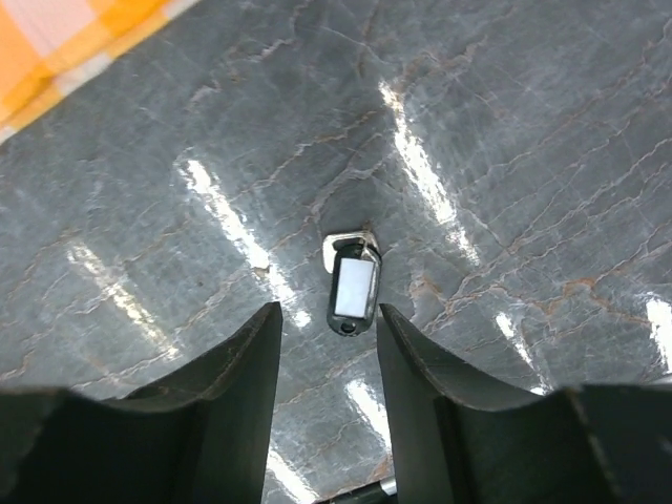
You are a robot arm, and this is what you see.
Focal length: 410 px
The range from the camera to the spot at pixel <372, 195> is 17.3 centimetres.
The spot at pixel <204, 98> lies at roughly 15.8 centimetres from the camera.
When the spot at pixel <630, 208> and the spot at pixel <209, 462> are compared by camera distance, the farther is the spot at pixel <630, 208>.
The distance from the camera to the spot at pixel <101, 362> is 21.1 centimetres.
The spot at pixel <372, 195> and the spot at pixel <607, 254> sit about 11.0 centimetres from each other.
